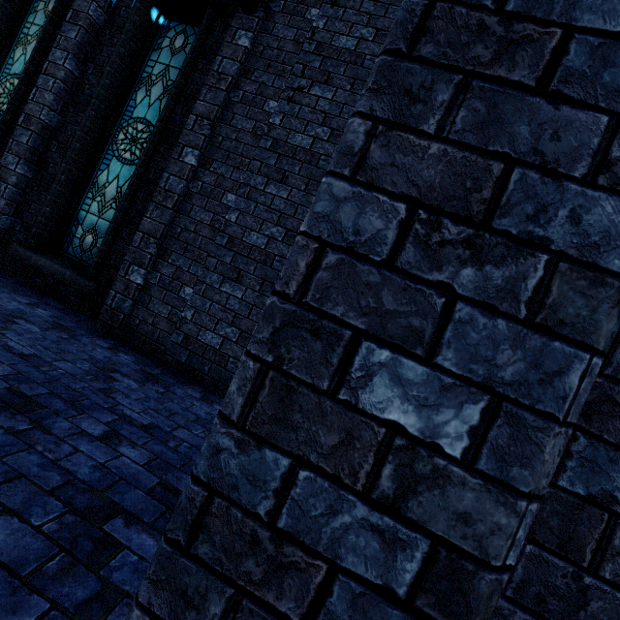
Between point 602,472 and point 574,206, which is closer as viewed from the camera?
point 574,206

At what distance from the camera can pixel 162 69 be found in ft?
17.9

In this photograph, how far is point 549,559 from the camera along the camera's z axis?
37.3 inches

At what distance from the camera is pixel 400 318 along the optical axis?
0.80 meters

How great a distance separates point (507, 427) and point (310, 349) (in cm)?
51

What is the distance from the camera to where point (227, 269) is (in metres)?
4.45

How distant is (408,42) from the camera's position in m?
0.86

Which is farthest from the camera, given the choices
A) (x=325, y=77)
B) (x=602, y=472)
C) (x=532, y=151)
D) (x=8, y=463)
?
(x=325, y=77)

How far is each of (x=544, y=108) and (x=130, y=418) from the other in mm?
3329

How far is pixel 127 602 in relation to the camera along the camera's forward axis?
1.40 meters

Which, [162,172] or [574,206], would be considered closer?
[574,206]

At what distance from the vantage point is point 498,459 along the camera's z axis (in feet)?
2.41

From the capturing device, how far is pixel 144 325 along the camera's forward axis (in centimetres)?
459

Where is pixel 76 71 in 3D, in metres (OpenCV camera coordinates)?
(-4.04, -4.12, 5.35)

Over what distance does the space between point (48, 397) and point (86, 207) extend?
4.25m

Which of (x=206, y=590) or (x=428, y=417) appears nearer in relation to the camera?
(x=428, y=417)

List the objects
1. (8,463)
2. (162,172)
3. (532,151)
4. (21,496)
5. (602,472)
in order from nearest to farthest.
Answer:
(532,151) → (602,472) → (21,496) → (8,463) → (162,172)

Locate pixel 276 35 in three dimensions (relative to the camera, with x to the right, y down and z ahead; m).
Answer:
(-0.50, -4.11, 4.64)

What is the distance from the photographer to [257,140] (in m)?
4.54

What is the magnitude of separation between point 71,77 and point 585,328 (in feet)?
25.4

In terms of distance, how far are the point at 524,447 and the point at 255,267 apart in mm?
3974

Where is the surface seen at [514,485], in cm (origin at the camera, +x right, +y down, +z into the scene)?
(48, 41, 73)

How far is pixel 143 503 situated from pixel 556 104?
8.82ft
